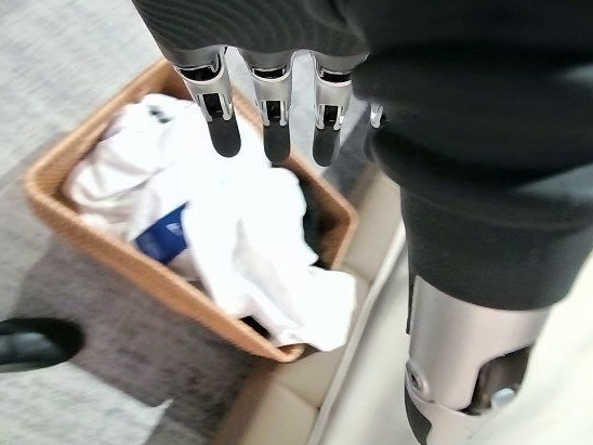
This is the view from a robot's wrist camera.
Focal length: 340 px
<question>From the camera, how far is point <159, 358>? Roughly is fine. Tell me briefly.</question>
<answer>Depth: 55 centimeters.</answer>
<question>In this picture, how far from the camera is point <229, 178>? Roughly is fine. Tell me briefly.</question>
<answer>Somewhere near 41 centimeters.</answer>
<question>Taking depth into account, what's the distance between point <11, 369> and point <335, 223>? Roughly is fine. Tell me briefly.</question>
<answer>I get 50 centimeters.</answer>
